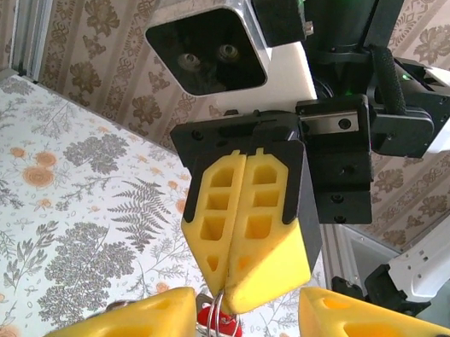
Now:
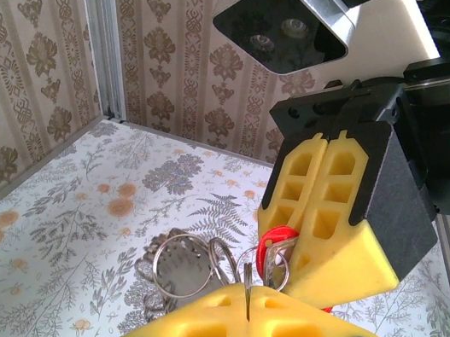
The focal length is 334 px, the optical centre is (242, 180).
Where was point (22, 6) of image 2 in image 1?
out of view
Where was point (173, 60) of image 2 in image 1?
[114, 35]
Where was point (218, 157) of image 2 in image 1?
[143, 143]
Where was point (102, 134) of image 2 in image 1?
[13, 91]
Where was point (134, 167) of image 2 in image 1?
[54, 136]
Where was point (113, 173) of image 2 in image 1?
[28, 138]
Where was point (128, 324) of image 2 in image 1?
[50, 299]
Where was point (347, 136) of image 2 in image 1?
moved
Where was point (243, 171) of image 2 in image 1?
[167, 162]
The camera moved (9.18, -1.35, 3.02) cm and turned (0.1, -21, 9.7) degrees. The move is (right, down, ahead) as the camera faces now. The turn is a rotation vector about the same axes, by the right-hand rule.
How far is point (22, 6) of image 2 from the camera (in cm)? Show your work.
Same point in image 1: out of view, so can't triangulate
Estimated depth ≈ 49.7 cm
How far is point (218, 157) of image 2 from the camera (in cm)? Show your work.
Same point in image 1: (143, 143)
Lens distortion: small
Without the rotation = (143, 143) rotated by (-0.1, 21, -9.7) degrees = (263, 151)
Disparity in x = 263 - 218 = 45 px
Pixels from centre = 263 - 242 = 21 px
Depth = (focal length · move right - pixels from centre · move ahead) / disparity = (334 · 9.18 - 21 · 3.02) / 45 = (3066.12 - 63.42) / 45 = 3002.7 / 45 = 66.7 cm
